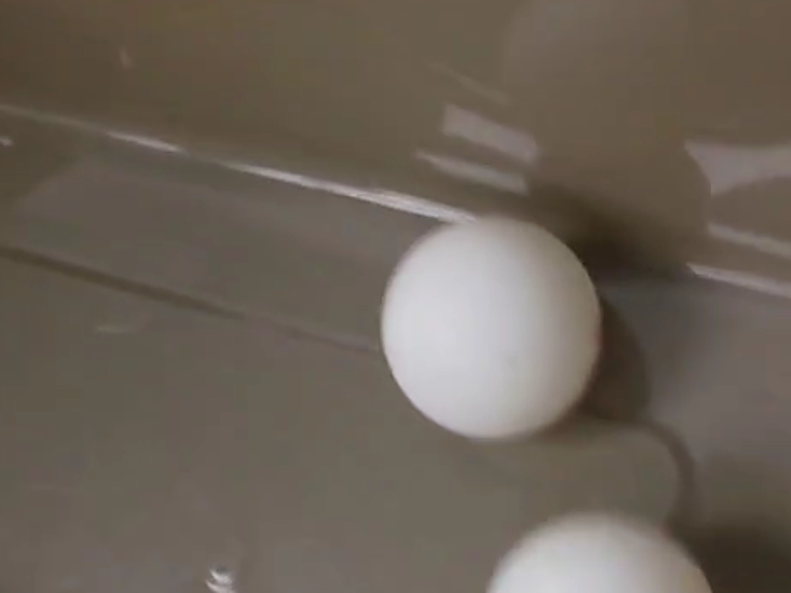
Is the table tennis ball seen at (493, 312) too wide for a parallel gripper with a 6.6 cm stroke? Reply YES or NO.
NO
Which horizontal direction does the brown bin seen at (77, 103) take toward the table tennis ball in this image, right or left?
right
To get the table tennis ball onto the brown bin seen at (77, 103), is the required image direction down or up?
up
